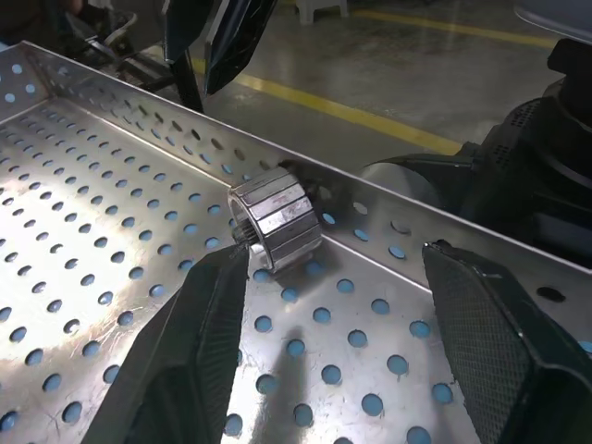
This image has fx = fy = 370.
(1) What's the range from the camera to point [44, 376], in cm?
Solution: About 12.9 centimeters.
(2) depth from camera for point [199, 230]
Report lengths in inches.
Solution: About 6.7 inches.
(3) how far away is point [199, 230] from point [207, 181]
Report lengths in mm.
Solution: About 34 millimeters.
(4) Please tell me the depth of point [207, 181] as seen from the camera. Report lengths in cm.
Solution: About 19.2 centimeters.
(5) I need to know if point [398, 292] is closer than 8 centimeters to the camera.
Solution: No.
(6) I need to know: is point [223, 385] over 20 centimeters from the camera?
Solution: No.
